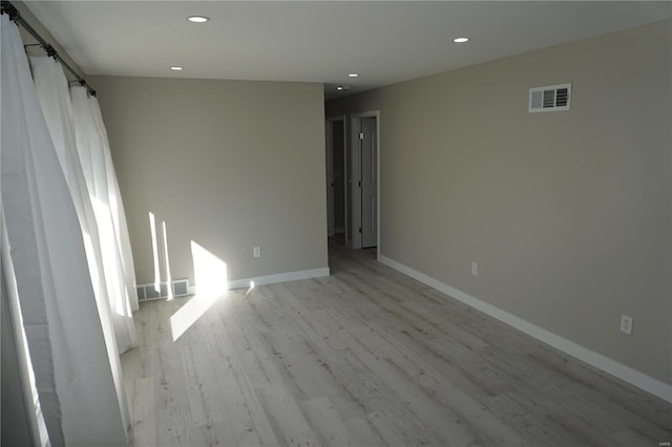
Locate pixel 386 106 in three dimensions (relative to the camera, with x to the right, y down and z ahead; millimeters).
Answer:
(665, -1530, 5859)

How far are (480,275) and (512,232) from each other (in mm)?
645

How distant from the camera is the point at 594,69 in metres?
3.17

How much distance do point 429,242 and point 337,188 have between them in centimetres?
324

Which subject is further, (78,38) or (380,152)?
(380,152)

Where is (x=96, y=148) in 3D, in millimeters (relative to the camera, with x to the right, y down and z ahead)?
(-1896, -593, 3543)

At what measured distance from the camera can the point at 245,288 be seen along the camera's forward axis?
532 centimetres

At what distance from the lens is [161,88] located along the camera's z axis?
185 inches

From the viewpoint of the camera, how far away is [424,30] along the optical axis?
293 centimetres

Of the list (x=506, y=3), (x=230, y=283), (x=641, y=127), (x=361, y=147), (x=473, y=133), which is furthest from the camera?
(x=361, y=147)

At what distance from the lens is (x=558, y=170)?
11.5 ft

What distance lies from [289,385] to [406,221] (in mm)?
3024

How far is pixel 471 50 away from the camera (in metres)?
3.61

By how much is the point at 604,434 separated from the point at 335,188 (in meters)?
6.08

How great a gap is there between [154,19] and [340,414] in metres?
2.61

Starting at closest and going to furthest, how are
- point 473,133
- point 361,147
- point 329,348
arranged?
point 329,348 → point 473,133 → point 361,147

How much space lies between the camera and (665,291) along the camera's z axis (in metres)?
2.87

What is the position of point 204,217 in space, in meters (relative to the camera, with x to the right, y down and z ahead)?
(-1.48, -0.07, 5.05)

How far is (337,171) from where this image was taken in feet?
26.7

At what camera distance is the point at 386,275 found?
5.73m

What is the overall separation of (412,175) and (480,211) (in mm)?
1274

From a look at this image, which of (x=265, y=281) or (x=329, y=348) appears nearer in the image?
(x=329, y=348)

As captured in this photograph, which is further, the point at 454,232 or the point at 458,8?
the point at 454,232
